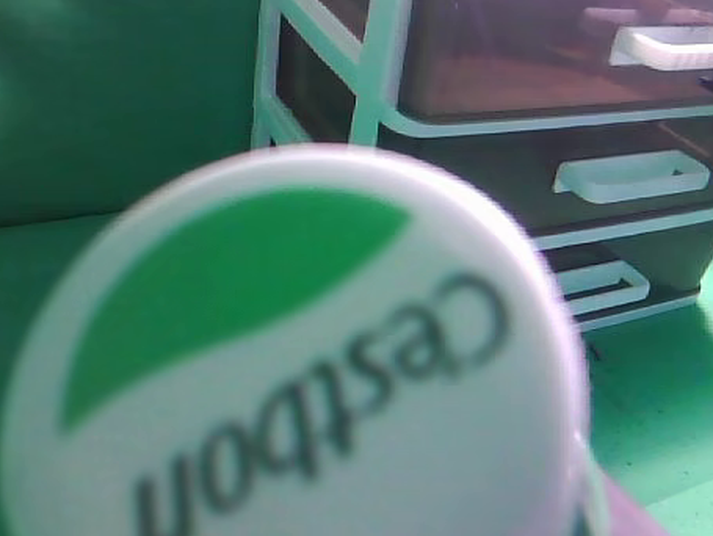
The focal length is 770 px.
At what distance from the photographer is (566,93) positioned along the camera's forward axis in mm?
429

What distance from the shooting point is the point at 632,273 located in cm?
55.3

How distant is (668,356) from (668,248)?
8.3 centimetres

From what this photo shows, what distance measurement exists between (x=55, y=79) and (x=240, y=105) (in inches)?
5.31

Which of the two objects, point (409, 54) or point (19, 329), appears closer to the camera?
point (409, 54)

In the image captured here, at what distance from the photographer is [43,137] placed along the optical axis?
56.9 centimetres

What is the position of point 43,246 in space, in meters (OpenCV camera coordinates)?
(-0.229, -0.015, 0.581)

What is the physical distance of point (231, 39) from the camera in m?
0.587

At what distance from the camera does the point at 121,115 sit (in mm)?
586

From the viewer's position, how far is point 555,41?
15.95 inches

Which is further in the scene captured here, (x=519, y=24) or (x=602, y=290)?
(x=602, y=290)

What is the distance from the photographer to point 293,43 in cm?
52.7

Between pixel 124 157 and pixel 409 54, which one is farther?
pixel 124 157

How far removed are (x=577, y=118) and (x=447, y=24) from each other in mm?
110

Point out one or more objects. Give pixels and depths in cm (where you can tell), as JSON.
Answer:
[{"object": "top drawer", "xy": [521, 30], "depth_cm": 39.2}, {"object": "handle", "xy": [696, 46], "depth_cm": 41.1}, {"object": "cabinet", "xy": [378, 52], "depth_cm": 40.2}, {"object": "bottle", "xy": [293, 444]}]

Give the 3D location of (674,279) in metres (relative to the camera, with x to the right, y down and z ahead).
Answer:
(0.255, 0.009, 0.609)

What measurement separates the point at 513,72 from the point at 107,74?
1.007 ft

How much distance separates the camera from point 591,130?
45.9cm
